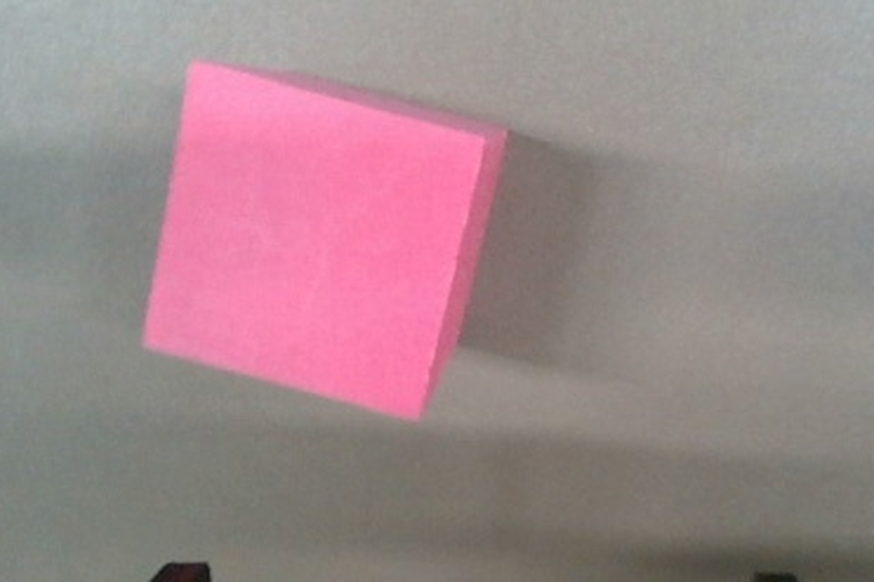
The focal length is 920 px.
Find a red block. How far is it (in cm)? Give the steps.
Pixel: (328, 236)
Edge pixels: (278, 382), (350, 96)
Apparent size = sqrt((350 - 278)**2 + (382 - 96)**2) = 295 px
True size ~ 5.9 cm
Distance = focal length * true size / apparent size = 920 * 5.9 / 295 = 18.4 cm
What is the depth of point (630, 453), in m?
0.246
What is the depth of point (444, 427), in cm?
24.8
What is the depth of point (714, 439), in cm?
24.4
